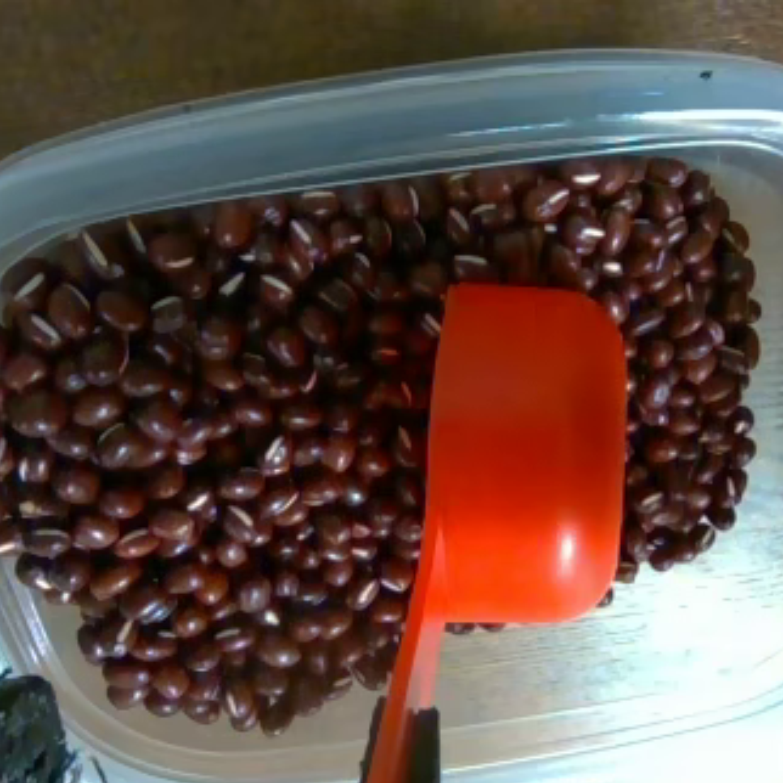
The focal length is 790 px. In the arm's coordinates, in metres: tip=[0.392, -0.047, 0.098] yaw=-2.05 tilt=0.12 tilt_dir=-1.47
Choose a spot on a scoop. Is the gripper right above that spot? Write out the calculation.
Scoop: pixel (526, 426)
Going straight down, the gripper lands at: (427, 539)
Offset right in the image ≈ 0.013 m
Offset up in the image ≈ 0.026 m
Image right, in the arm's axes = (cos(yaw), sin(yaw)) = (cos(-2.05), sin(-2.05)) = (-0.461, -0.887)
Image up, in the arm's axes = (-sin(yaw), cos(yaw)) = (0.887, -0.461)
Move = offset right · image right + offset up · image up = 0.013 · (-0.461, -0.887) + 0.026 · (0.887, -0.461) = (0.017, -0.024) m
New position = tip + move = (0.392, -0.047) + (0.017, -0.024) = (0.409, -0.071) m
Length of the move = √(0.017² + (-0.024)²) = 0.029 m
Lined up (within 0.02 m)? 0.029 ≥ 0.02, so no
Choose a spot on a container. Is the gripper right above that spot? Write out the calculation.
Container: pixel (716, 665)
Going straight down, the gripper lands at: (427, 539)
Offset right in the image ≈ 0.088 m
Offset up in the image ≈ -0.077 m
Image right, in the arm's axes = (cos(yaw), sin(yaw)) = (cos(-2.05), sin(-2.05)) = (-0.461, -0.887)
Image up, in the arm's axes = (-sin(yaw), cos(yaw)) = (0.887, -0.461)
Move = offset right · image right + offset up · image up = 0.088 · (-0.461, -0.887) + (-0.077) · (0.887, -0.461) = (-0.109, -0.043) m
New position = tip + move = (0.392, -0.047) + (-0.109, -0.043) = (0.283, -0.090) m
Length of the move = √((-0.109)² + (-0.043)²) = 0.117 m
Lined up (within 0.02 m)? 0.117 ≥ 0.02, so no
